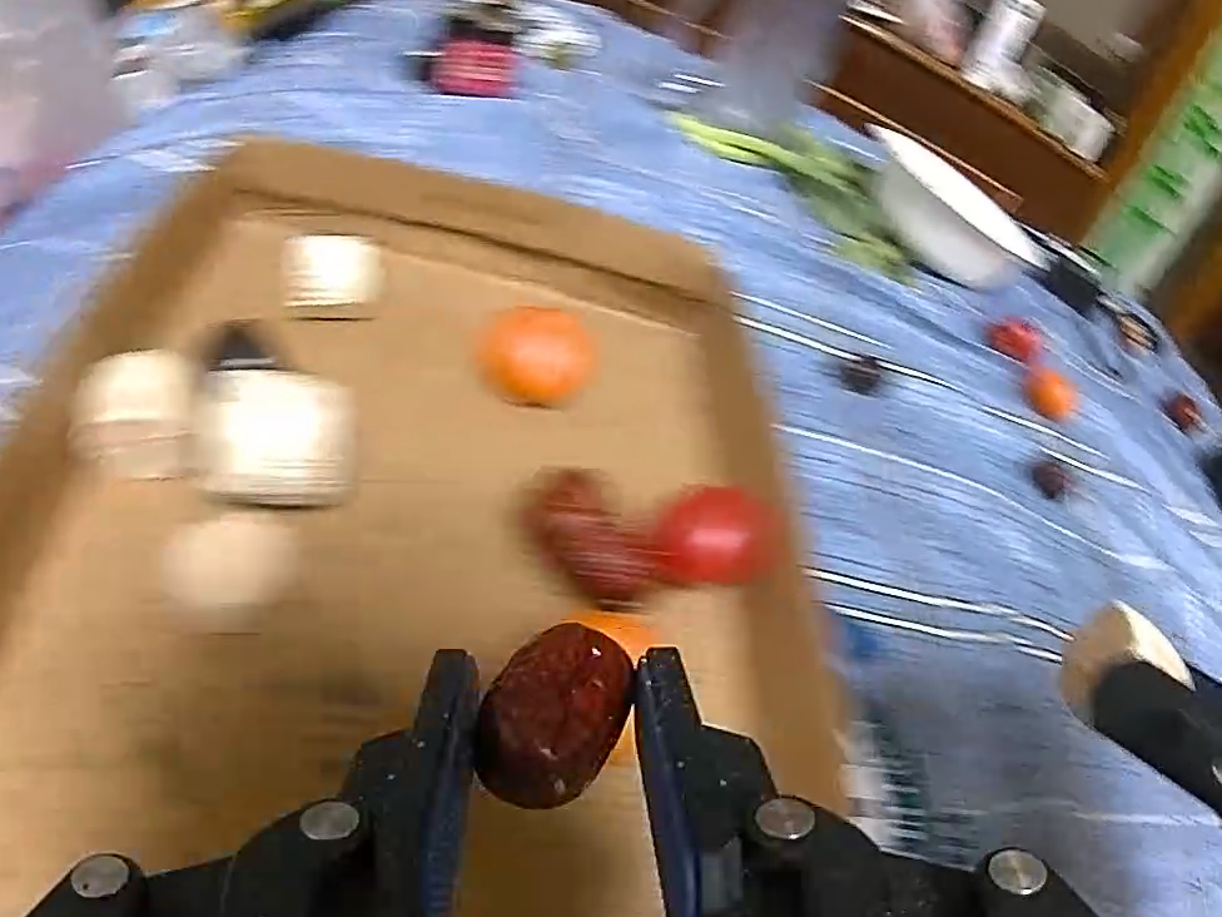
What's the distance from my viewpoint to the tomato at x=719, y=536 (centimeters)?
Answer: About 21.3 cm
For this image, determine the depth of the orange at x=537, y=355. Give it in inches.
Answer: About 9.5 in
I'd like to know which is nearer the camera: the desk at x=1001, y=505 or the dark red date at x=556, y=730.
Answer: The dark red date
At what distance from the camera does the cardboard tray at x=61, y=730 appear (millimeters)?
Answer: About 140 mm
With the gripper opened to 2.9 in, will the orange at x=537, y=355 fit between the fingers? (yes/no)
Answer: Yes
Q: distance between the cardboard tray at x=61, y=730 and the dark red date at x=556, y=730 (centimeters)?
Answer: About 11.6 cm
